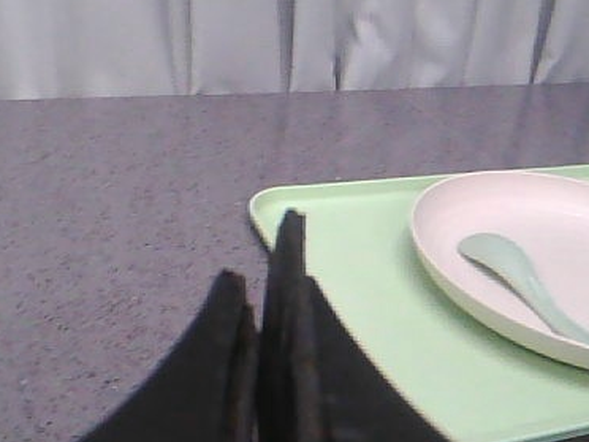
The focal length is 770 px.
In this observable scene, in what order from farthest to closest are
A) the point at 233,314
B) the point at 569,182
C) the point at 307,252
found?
the point at 569,182
the point at 307,252
the point at 233,314

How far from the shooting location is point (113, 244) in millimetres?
520

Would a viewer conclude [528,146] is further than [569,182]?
Yes

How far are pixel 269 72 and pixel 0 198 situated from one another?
33.3 centimetres

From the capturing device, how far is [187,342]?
3.87 inches

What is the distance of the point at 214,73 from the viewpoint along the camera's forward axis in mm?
774

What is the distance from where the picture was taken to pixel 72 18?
0.70m

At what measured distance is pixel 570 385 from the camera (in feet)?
1.45

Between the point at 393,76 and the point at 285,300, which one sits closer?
the point at 285,300

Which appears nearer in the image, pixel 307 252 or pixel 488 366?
pixel 488 366

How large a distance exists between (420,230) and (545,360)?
4.46 inches

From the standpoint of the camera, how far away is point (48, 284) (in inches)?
18.65

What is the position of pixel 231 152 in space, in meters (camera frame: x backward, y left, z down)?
(-0.667, 0.054, -0.059)

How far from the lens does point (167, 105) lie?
0.74m

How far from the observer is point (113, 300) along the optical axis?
1.532 ft

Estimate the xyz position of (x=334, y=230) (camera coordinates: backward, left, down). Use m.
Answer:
(-0.560, -0.029, 0.007)

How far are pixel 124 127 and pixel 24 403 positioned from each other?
34.8 centimetres

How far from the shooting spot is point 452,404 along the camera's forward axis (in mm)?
418

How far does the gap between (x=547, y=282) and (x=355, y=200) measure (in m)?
0.15

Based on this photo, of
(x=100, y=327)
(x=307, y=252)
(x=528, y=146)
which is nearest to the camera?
(x=100, y=327)

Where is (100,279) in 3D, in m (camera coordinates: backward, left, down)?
(-0.483, 0.120, 0.036)

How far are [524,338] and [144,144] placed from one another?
0.36 meters

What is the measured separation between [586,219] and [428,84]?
0.33 metres
